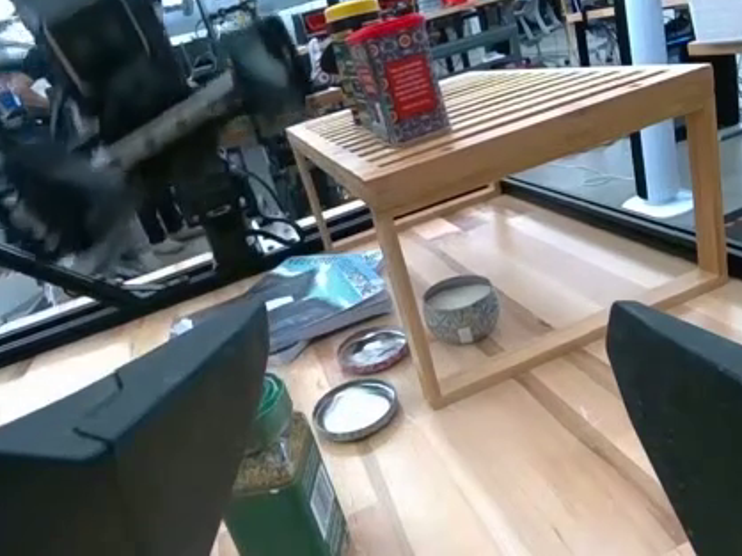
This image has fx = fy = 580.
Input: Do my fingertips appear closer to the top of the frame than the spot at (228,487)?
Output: yes
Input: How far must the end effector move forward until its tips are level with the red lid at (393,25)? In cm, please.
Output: 30.1 cm
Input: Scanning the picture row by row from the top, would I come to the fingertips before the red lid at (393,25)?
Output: no
